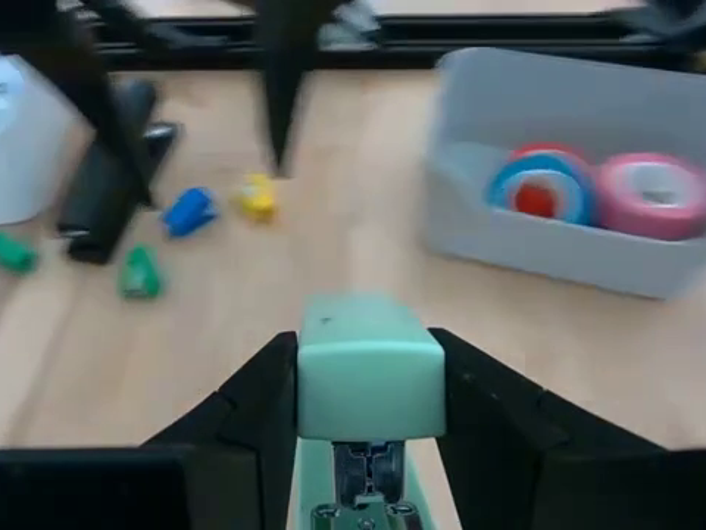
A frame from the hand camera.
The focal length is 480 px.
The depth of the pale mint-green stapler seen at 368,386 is 8.8 cm.
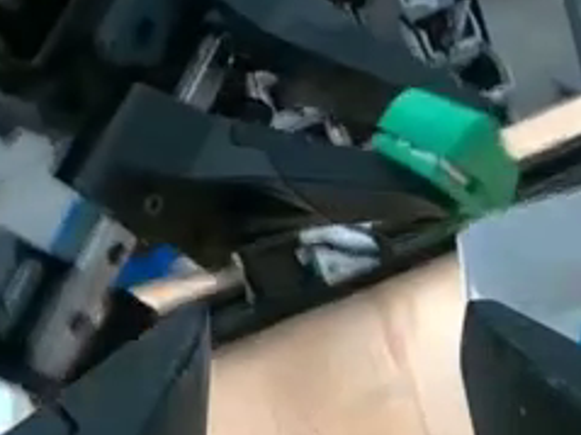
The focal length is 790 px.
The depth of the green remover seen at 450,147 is 15.5 cm.
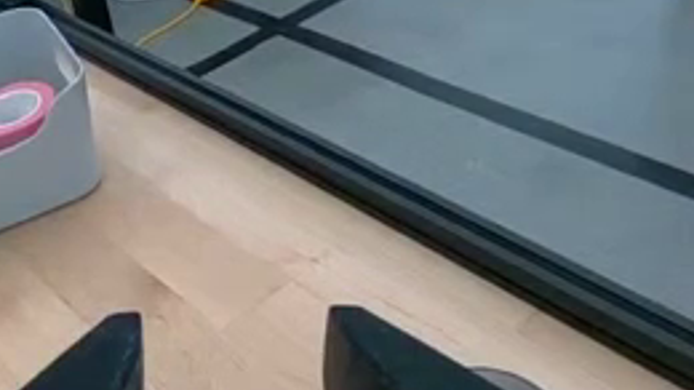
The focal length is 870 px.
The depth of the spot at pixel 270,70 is 232.4 cm.
